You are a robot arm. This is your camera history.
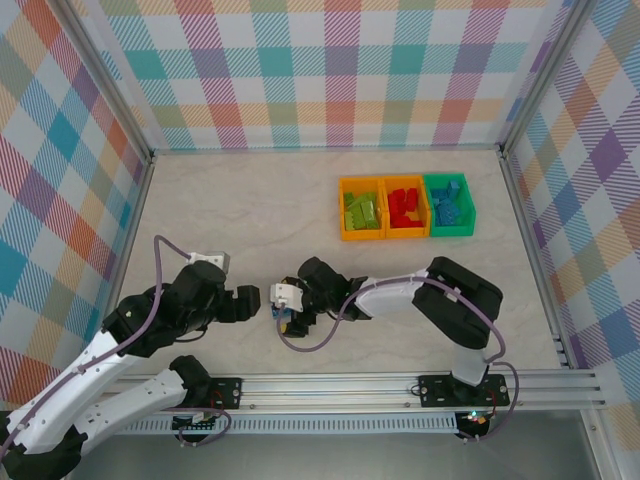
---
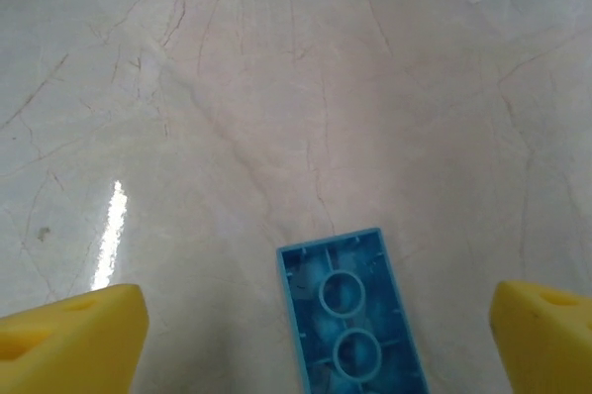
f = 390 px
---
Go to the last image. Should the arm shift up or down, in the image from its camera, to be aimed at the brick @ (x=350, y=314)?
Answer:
Down.
